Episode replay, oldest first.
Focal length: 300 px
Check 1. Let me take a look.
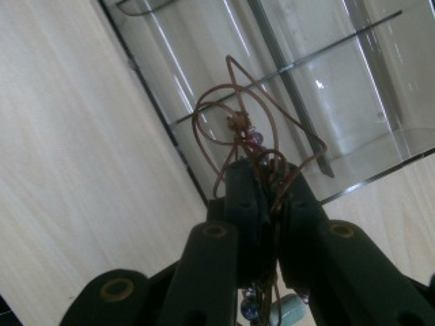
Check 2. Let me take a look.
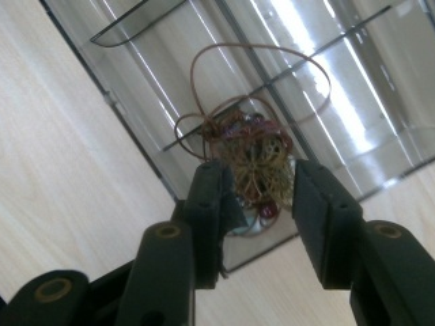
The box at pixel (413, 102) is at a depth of 6.0 inches.
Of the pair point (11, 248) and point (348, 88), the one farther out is point (11, 248).
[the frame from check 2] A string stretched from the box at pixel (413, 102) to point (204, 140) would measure 4.5 inches.
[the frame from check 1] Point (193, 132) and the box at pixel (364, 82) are 4.0 inches apart.
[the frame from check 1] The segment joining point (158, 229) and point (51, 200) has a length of 2.6 inches.
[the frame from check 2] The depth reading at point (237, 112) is 6.1 inches.
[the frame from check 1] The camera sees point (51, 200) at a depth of 7.1 inches.
